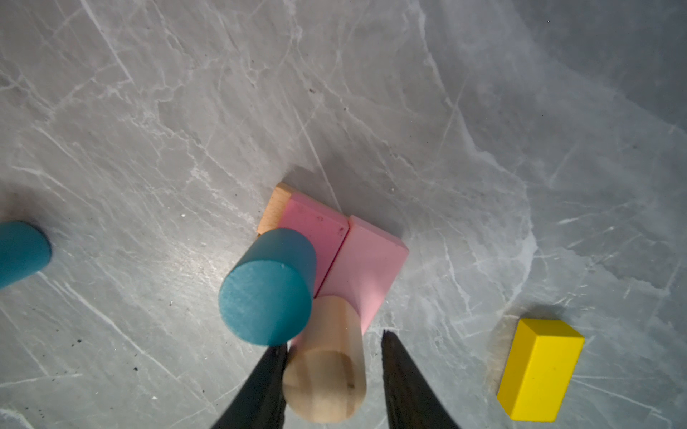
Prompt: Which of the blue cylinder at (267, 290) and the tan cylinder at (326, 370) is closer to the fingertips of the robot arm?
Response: tan cylinder

